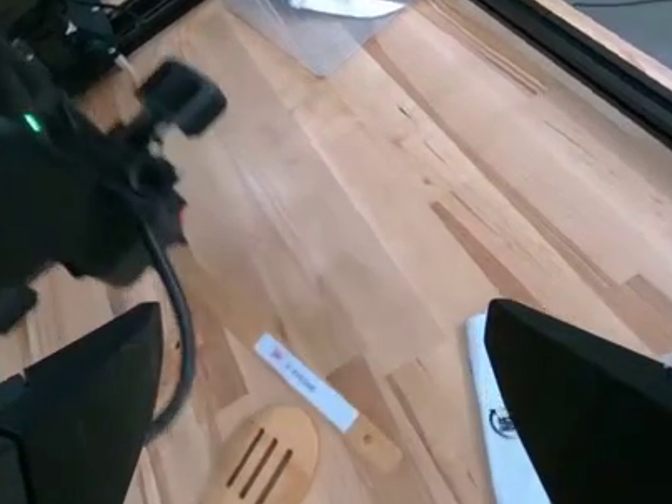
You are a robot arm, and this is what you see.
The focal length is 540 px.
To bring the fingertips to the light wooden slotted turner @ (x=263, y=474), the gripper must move 2.3 cm to the left, 20.8 cm down and 16.5 cm forward.
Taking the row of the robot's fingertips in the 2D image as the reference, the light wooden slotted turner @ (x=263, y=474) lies below it.
